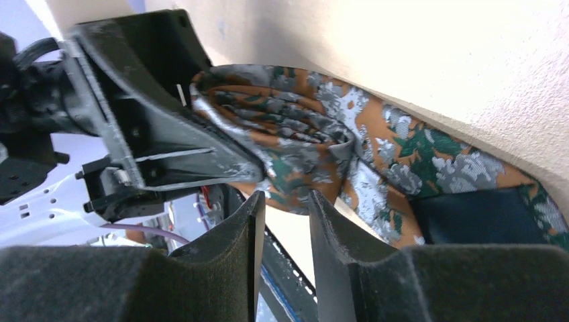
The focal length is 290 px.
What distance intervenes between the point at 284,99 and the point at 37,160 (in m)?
0.204

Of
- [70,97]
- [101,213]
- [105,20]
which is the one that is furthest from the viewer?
[101,213]

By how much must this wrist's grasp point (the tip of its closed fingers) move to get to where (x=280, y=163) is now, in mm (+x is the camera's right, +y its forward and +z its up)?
(-4, 15, 17)

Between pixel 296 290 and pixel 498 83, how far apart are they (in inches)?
10.00

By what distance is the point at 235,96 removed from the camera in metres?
0.183

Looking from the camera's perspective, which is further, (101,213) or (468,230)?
(101,213)

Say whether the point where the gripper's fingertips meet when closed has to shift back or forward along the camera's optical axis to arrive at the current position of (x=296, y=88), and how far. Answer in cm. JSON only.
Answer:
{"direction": "forward", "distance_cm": 3.8}

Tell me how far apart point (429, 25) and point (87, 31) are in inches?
6.35

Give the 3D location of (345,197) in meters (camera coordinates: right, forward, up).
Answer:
(0.035, 0.186, -0.020)

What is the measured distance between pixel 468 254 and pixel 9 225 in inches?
17.79

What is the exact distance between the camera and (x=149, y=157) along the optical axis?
0.584 ft

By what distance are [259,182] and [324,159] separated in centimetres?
4.4

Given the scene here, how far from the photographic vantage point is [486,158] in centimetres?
10.9

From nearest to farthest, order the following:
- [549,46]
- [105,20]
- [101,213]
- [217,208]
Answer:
[549,46] < [105,20] < [101,213] < [217,208]

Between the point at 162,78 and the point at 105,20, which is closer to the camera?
the point at 105,20

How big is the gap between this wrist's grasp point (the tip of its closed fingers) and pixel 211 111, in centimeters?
6.4

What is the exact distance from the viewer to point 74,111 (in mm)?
195

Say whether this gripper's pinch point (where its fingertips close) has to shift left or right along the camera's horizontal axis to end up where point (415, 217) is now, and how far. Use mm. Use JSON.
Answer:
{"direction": "right", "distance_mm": 64}

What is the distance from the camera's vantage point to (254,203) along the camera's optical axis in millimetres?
121

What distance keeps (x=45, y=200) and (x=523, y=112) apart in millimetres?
451

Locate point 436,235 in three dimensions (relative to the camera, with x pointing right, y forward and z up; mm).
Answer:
(69, 137, -33)

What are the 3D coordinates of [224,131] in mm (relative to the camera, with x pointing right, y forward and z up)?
(-37, 164, 19)

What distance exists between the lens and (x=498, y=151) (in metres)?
0.110

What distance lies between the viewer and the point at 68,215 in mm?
344

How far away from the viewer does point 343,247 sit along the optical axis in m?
0.077

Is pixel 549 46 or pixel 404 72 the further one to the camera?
pixel 404 72

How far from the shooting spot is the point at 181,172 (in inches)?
7.57
